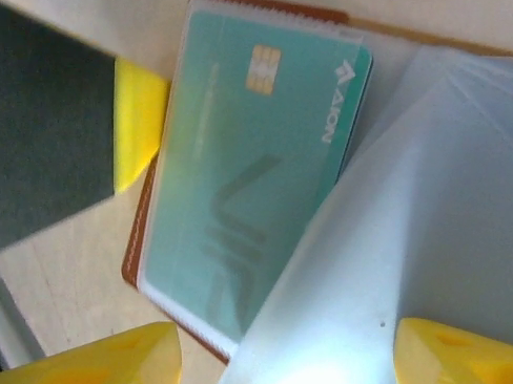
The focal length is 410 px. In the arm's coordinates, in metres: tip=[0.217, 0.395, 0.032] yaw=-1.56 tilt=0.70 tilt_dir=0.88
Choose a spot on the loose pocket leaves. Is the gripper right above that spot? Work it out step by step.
Loose pocket leaves: at (475, 196)
Where the gripper would land: (317, 323)
Error right in the image ≈ 0.036 m
Error up in the image ≈ 0.033 m
Image right, in the arm's axes = (cos(yaw), sin(yaw)) = (cos(-1.56), sin(-1.56)) = (0.011, -1.000)
Image up, in the arm's axes = (-sin(yaw), cos(yaw)) = (1.000, 0.011)
Move = error right × image right + error up × image up = 0.036 × (0.011, -1.000) + 0.033 × (1.000, 0.011) = (0.033, -0.036) m
Goal = tip + move = (0.217, 0.395) + (0.033, -0.036) = (0.250, 0.359) m
Length of the move = √(0.033² + (-0.036)²) = 0.049 m
Lined up (within 0.02 m)? 0.049 ≥ 0.02, so no
